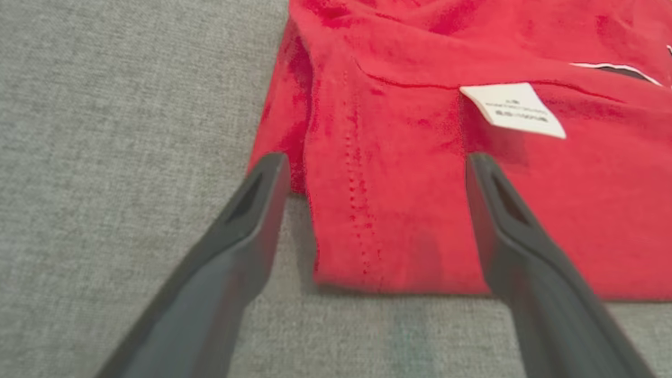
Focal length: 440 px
Camera distance of the spot at 557,31?
(1) 20.6 cm
(2) 9.9 cm
1

Does the camera see the spot at 536,33 at a greater distance than the spot at 501,118?
(1) Yes
(2) No
1

how far away is the spot at 440,288 from the camera in this shot
(1) 74.2 cm
(2) 12.9 cm
(3) 23.1 cm
(4) 41.4 cm
2

the depth at the spot at 254,179?
(1) 5.7 cm
(2) 9.4 cm
(3) 3.4 cm
(4) 15.6 cm
2

How far from the camera would you say the spot at 324,53 is?
(1) 8.2 cm
(2) 13.5 cm
2

Find the depth of the spot at 484,230.
(1) 9.0 cm
(2) 70.7 cm
(3) 35.5 cm
(4) 17.8 cm
1

